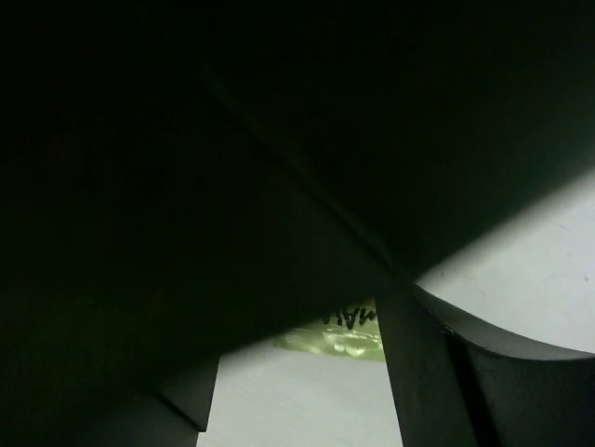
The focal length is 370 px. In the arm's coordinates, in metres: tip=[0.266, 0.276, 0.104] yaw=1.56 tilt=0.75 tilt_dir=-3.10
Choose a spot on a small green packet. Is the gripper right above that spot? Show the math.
Small green packet: pixel (348, 332)
Where the gripper would land: (308, 244)
Gap right in the picture ≈ 0.026 m
Gap up in the picture ≈ -0.064 m
Picture right, in the arm's axes = (cos(yaw), sin(yaw)) = (cos(1.56), sin(1.56)) = (0.011, 1.000)
Picture up, in the arm's axes = (-sin(yaw), cos(yaw)) = (-1.000, 0.011)
Move = gap right · picture right + gap up · picture up = 0.026 · (0.011, 1.000) + (-0.064) · (-1.000, 0.011) = (0.064, 0.025) m
New position = tip + move = (0.266, 0.276) + (0.064, 0.025) = (0.330, 0.301) m
Length of the move = √(0.064² + 0.025²) = 0.069 m
Lined up (within 0.02 m)? 0.069 ≥ 0.02, so no
